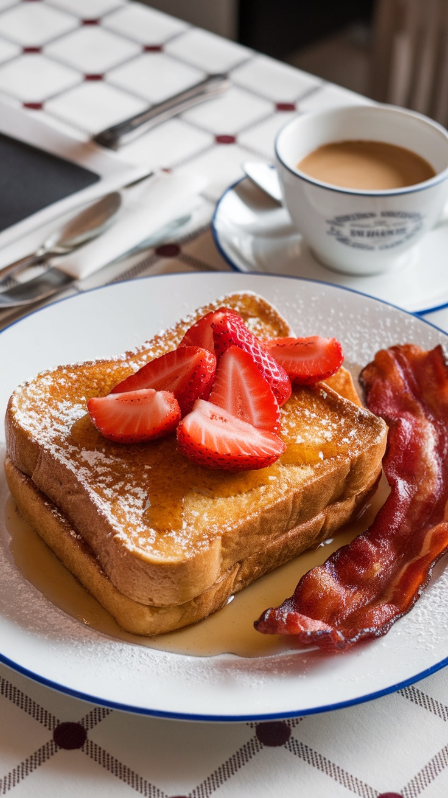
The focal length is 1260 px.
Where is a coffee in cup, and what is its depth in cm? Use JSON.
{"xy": [366, 165], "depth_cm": 68.8}
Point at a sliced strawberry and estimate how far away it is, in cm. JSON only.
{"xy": [225, 440], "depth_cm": 50.9}
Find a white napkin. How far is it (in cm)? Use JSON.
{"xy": [135, 221], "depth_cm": 68.3}
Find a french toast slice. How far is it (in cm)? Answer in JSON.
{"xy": [176, 498], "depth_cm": 51.5}
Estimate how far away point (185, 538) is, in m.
0.501
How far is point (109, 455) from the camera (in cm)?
52.8
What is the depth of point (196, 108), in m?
0.812
